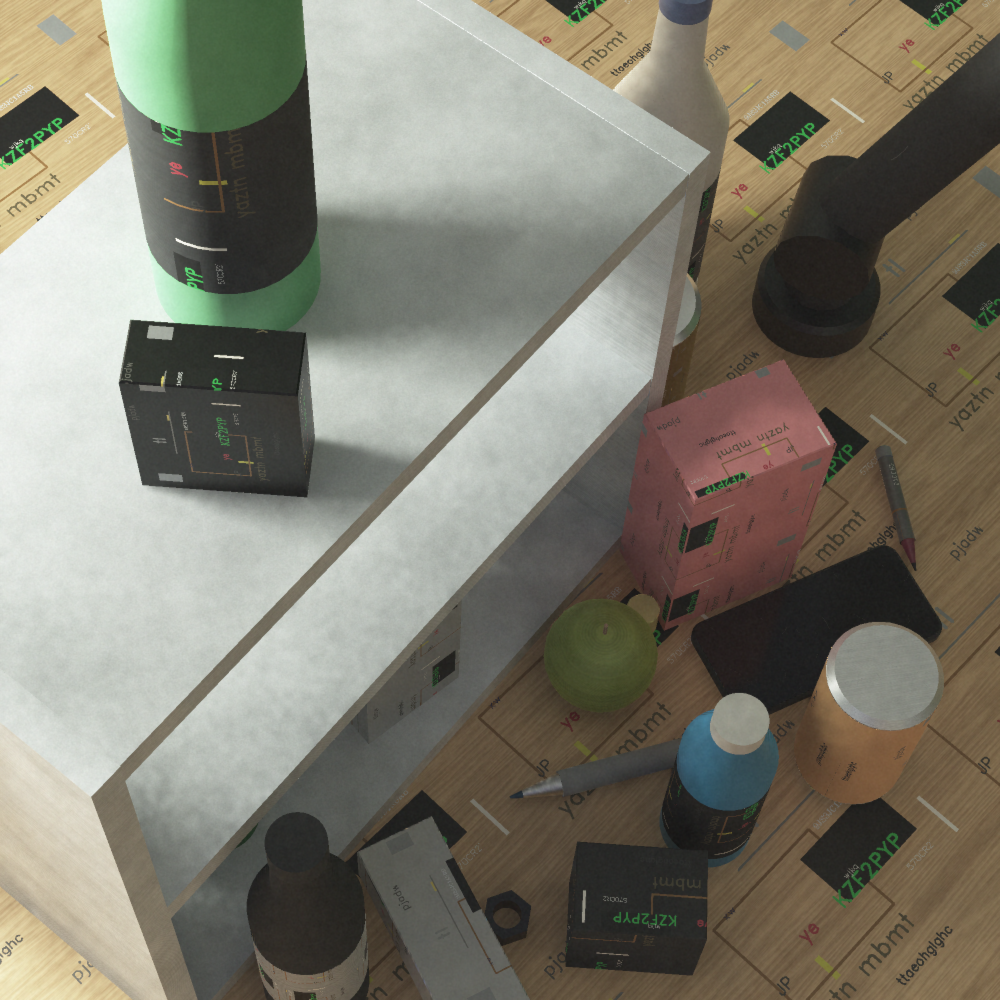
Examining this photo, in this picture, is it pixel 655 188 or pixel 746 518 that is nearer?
pixel 655 188

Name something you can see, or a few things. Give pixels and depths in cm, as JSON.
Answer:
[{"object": "phone", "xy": [806, 624], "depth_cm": 130.3}, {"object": "box", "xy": [724, 492], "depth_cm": 116.8}]

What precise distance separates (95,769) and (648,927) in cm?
40.5

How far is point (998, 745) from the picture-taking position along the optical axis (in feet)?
4.189

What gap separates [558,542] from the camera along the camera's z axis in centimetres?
131.5

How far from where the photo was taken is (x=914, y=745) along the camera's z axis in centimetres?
119.7

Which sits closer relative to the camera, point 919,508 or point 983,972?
point 983,972

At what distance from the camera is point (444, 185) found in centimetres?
99.2

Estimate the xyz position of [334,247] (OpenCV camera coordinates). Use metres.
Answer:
(-0.077, -0.117, 0.973)

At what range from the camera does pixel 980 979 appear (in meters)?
1.206

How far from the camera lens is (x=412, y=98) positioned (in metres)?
1.017

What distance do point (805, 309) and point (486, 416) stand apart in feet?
1.079

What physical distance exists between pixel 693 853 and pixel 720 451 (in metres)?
0.224

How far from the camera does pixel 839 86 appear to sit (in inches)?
60.00

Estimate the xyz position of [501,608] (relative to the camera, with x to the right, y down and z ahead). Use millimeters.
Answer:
(1, 67, 1291)

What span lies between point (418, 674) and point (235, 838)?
21.3 centimetres

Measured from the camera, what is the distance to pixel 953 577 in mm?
1332

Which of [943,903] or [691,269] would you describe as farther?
[691,269]
